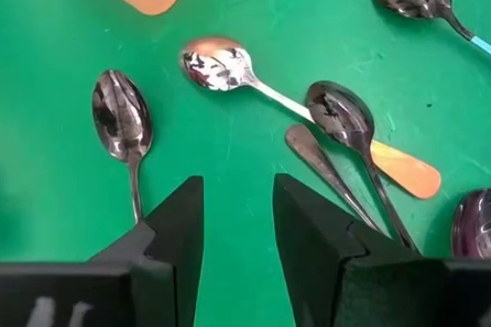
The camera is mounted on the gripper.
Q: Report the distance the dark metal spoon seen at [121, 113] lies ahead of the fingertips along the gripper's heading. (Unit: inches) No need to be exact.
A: 6 in
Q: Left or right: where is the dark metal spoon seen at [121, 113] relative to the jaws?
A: left
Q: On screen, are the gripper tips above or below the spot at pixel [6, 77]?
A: below
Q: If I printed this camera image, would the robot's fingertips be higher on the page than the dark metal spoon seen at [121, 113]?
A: no
